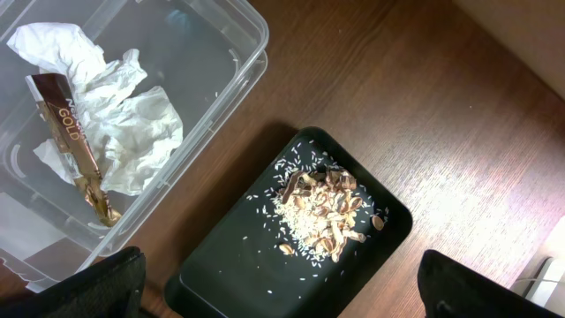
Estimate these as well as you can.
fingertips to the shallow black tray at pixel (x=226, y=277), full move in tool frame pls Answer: left by 70 mm, down by 222 mm, forward by 199 mm
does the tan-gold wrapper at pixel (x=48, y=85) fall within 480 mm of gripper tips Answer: yes
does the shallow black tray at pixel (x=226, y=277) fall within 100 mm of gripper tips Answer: no
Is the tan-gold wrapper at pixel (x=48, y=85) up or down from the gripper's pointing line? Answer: up
